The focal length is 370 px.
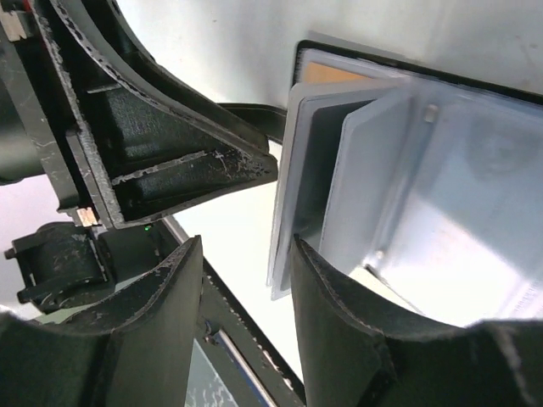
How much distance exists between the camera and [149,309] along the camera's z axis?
0.249 feet

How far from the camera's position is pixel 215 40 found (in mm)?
253

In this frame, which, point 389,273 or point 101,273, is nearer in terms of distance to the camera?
point 389,273

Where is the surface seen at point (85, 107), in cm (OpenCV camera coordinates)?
(-7.5, -3.9, 14.3)

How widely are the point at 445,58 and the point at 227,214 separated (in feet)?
0.68

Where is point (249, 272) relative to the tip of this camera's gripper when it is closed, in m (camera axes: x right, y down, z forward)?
(-0.008, 0.041, 0.155)

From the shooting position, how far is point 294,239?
0.456 ft

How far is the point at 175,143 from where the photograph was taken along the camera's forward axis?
0.544 feet

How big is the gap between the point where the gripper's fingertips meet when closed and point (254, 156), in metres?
0.05

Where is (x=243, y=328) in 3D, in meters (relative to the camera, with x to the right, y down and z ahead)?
(-0.026, 0.116, 0.339)

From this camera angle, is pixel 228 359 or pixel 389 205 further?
pixel 228 359

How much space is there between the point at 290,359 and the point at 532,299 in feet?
0.65

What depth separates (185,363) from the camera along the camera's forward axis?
0.11 meters

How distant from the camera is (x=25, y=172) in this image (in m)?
0.17

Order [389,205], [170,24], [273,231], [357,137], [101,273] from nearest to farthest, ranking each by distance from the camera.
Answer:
[357,137] < [273,231] < [389,205] < [170,24] < [101,273]

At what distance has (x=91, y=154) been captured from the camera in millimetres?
148

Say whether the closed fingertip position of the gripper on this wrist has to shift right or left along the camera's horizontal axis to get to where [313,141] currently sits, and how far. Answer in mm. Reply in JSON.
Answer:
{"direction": "right", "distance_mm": 25}

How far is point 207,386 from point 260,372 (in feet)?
0.53

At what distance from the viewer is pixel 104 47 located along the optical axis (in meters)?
0.14

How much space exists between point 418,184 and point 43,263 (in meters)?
0.35

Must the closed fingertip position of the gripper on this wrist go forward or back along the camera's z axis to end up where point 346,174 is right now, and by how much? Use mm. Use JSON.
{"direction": "back", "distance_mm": 18}

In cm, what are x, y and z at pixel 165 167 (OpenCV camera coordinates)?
(-4.9, -1.6, 16.5)

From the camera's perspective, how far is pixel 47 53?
13.4cm

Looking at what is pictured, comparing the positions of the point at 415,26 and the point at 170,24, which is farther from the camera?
the point at 170,24

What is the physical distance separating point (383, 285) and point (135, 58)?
0.17m

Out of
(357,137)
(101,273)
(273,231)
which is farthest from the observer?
(101,273)

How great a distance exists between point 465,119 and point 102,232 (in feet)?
1.26
